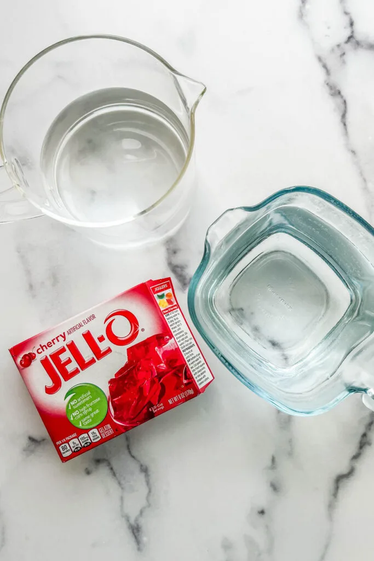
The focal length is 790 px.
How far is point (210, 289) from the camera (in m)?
0.577
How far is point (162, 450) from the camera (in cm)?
56.9
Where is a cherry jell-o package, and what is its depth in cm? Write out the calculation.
Pixel: (112, 367)
Opposite edges: (36, 406), (188, 327)
Apparent size = √((188 - 36)² + (406 - 327)²) = 171 px
Real size ≈ 11.6 cm
Distance = focal length × real size / apparent size = 790 × 11.6 / 171 = 53.6 cm
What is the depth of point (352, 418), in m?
0.568
